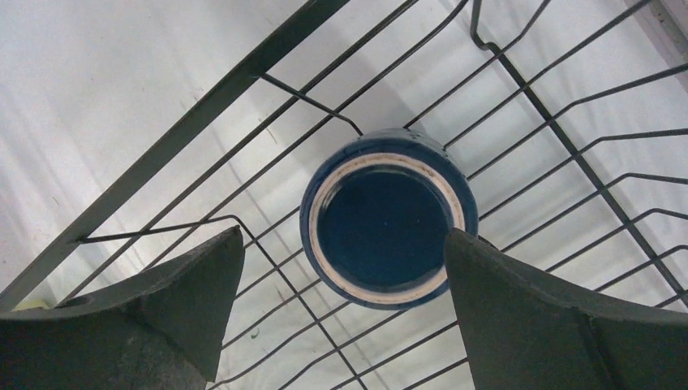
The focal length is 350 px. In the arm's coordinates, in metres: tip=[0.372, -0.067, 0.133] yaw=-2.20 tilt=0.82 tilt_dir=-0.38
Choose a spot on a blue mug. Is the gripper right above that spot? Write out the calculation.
Blue mug: at (357, 188)
Spot straight below the gripper: (354, 225)
Gap right in the picture ≈ 0.001 m
Gap up in the picture ≈ 0.018 m
Picture right, in the arm's axes = (cos(yaw), sin(yaw)) = (cos(-2.20), sin(-2.20)) = (-0.589, -0.808)
Picture up, in the arm's axes = (-sin(yaw), cos(yaw)) = (0.808, -0.589)
Move = gap right × picture right + gap up × picture up = 0.001 × (-0.589, -0.808) + 0.018 × (0.808, -0.589) = (0.014, -0.011) m
New position = tip + move = (0.372, -0.067) + (0.014, -0.011) = (0.386, -0.078) m
Length of the move = √(0.014² + (-0.011)²) = 0.018 m
Lined up (within 0.02 m)? 0.018 < 0.02, so yes
